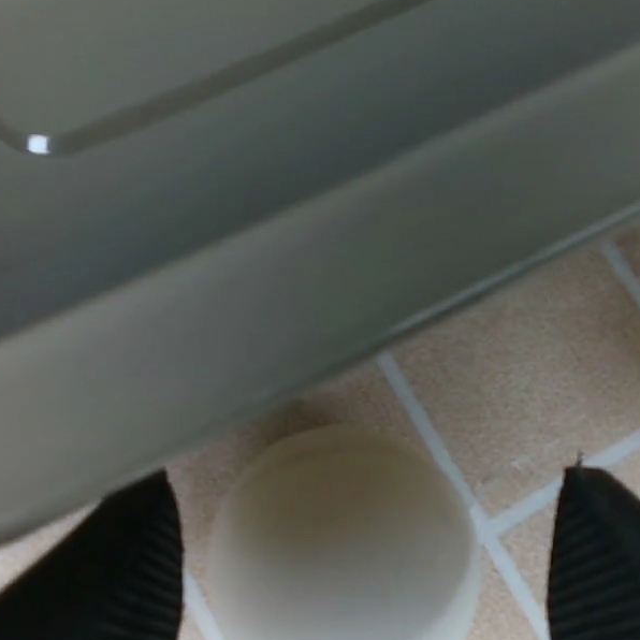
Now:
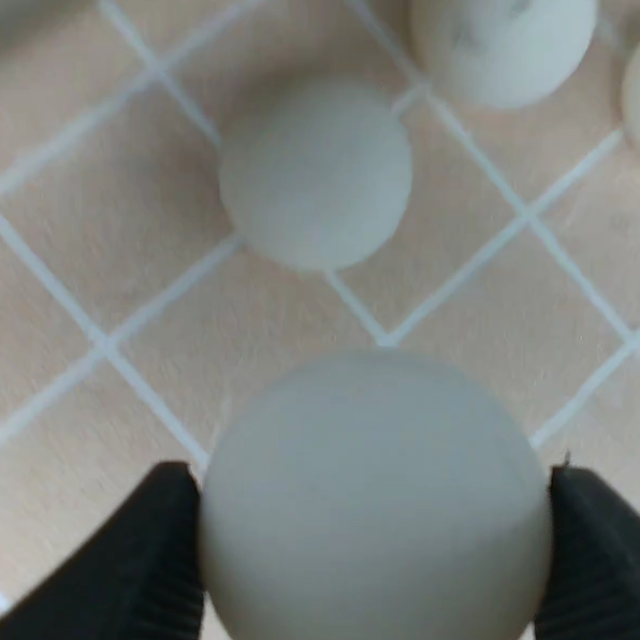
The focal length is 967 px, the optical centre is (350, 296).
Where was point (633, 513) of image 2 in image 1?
on the gripper
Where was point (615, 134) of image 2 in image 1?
out of view
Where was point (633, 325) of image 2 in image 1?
out of view
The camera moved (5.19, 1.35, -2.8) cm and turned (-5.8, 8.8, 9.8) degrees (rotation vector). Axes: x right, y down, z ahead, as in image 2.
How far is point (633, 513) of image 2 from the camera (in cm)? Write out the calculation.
In image 1: it moves with the camera, so can't triangulate
Estimated depth ≈ 10.3 cm
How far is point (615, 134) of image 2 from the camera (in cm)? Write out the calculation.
In image 1: out of view, so can't triangulate
Estimated depth ≈ 23.7 cm
